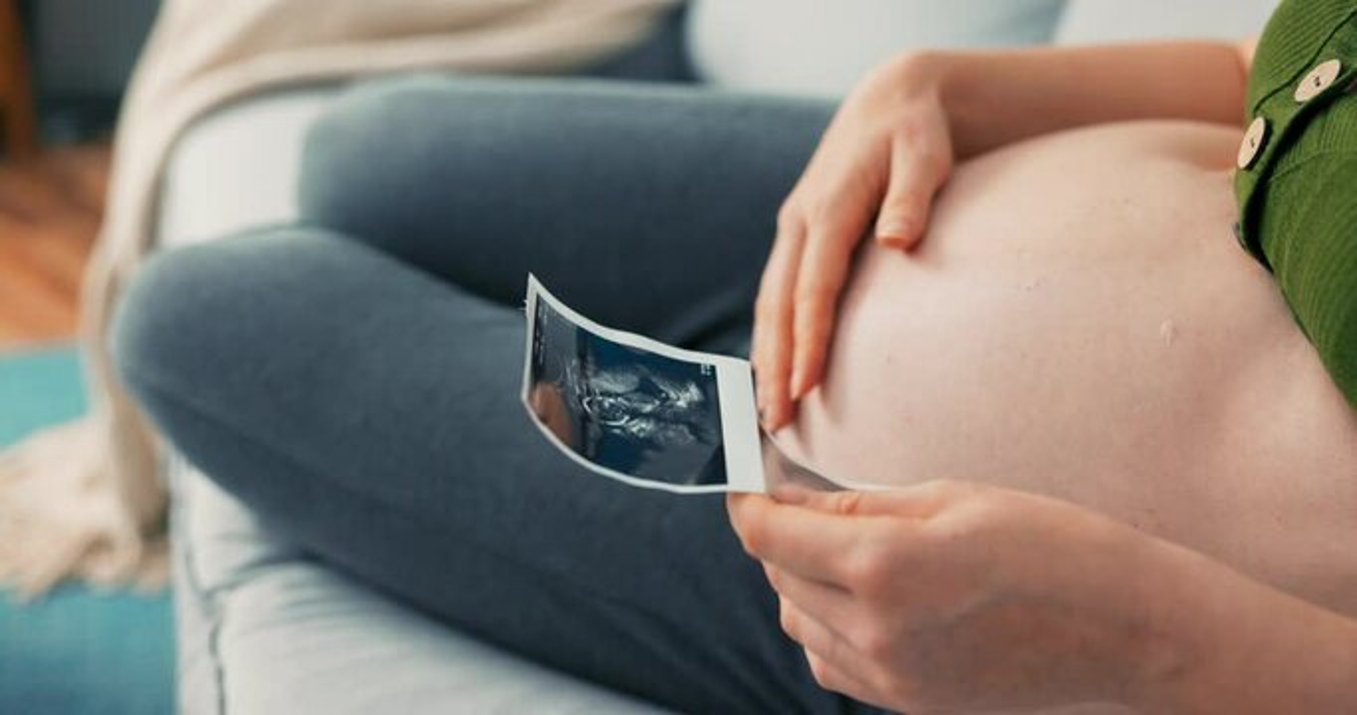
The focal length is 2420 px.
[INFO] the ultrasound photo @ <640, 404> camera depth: 79.2 cm
